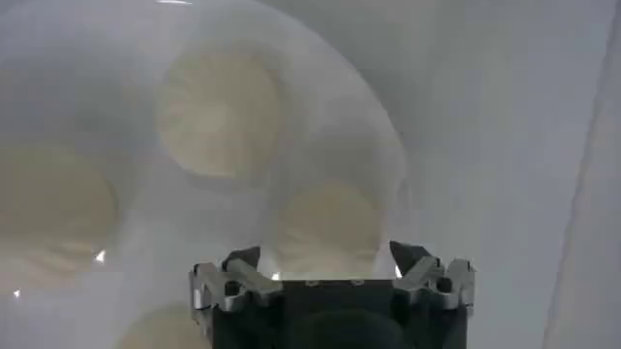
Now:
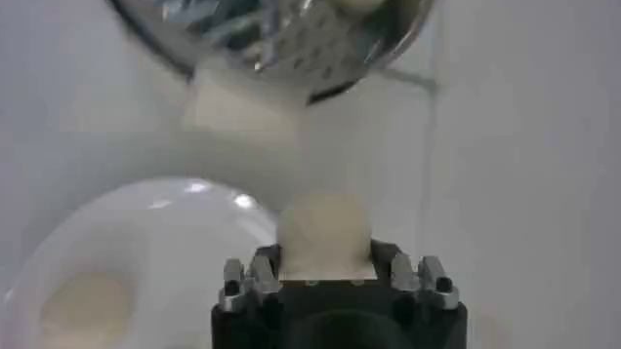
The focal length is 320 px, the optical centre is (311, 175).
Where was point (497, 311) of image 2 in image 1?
out of view
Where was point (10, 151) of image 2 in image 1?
out of view
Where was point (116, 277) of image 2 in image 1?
[87, 179]
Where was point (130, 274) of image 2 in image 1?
[113, 178]
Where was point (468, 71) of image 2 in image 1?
out of view
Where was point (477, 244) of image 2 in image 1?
out of view
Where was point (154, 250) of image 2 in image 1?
[160, 141]
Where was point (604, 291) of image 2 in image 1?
out of view
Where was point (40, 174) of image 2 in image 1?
out of view
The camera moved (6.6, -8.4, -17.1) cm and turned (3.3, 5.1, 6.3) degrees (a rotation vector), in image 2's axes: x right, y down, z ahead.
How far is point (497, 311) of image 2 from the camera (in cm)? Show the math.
Match in image 1: out of view, so can't triangulate
Estimated depth: about 53.4 cm
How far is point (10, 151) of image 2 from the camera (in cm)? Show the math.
Match in image 1: out of view, so can't triangulate
Estimated depth: about 31.9 cm
